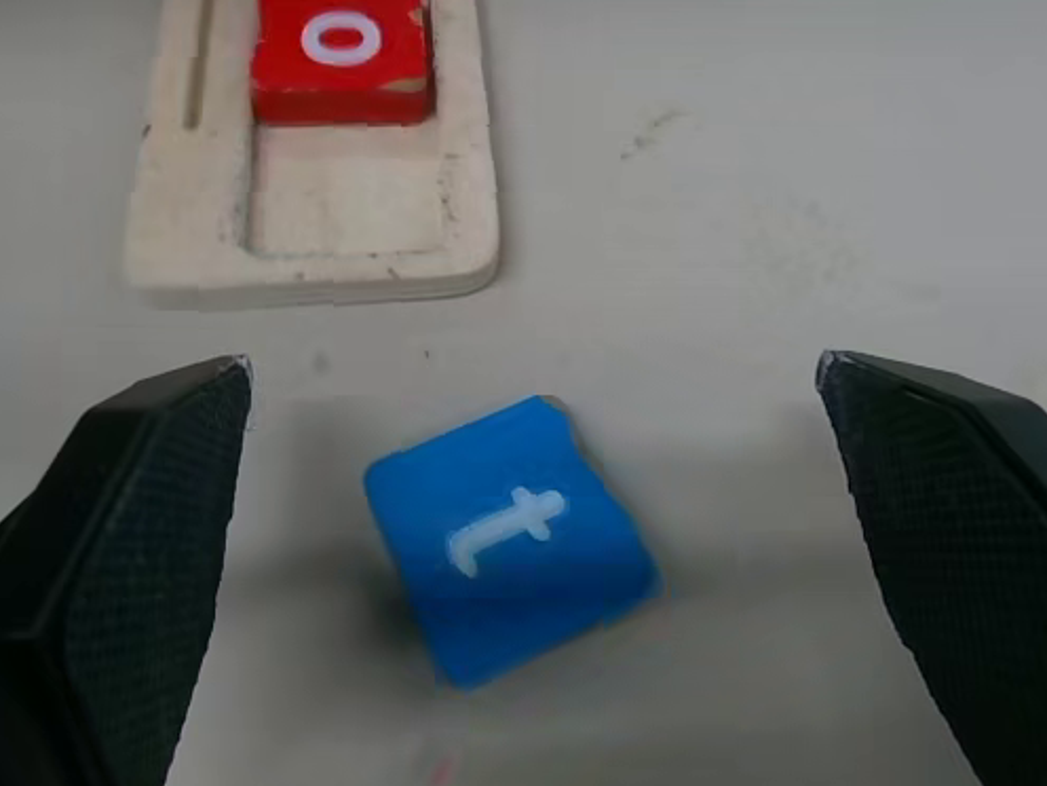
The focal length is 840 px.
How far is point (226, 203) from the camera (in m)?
0.14
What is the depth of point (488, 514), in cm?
11.0
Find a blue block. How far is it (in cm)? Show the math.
Location: (507, 537)
Opposite edges: (458, 430), (560, 643)
Size in the image = √((560 - 458)² + (643 - 430)²) = 236 px
True size ≈ 3.1 cm
Distance from the camera = focal length · true size / size in the image = 840 · 3.1 / 236 = 11.0 cm
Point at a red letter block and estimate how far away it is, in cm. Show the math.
Location: (338, 55)
Opposite edges: (256, 49), (427, 49)
Size in the image = 427 - 256 = 171 px
True size ≈ 3.1 cm
Distance from the camera = focal length · true size / size in the image = 840 · 3.1 / 171 = 15.2 cm
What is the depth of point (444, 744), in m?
0.10
